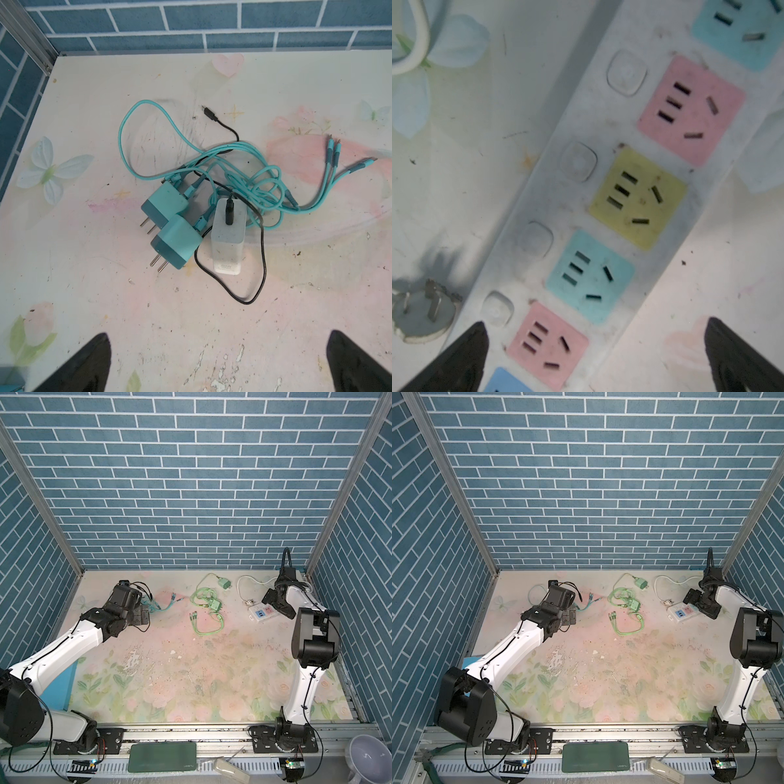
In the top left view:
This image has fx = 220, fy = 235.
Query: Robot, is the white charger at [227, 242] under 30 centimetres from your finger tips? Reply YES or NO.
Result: YES
